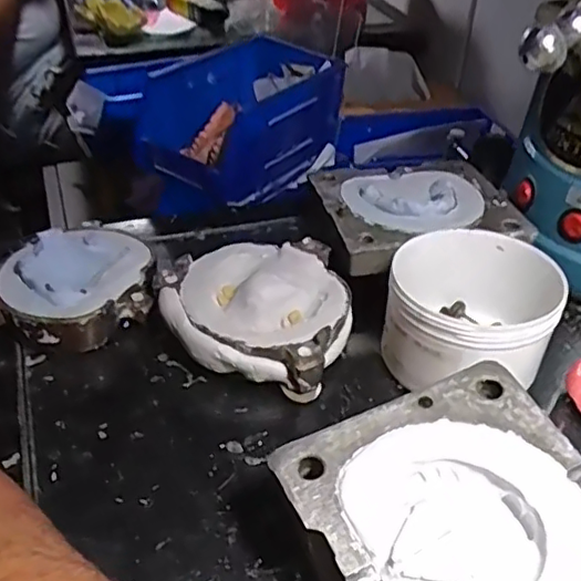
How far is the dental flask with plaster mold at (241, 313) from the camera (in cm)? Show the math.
Endpoints: (159, 311), (352, 311)
True size ≈ 11.5 cm
Size in the image = 352 - 159 = 193 px
Focal length ≈ 650 px
Distance = focal length · true size / size in the image = 650 · 11.5 / 193 = 38.7 cm
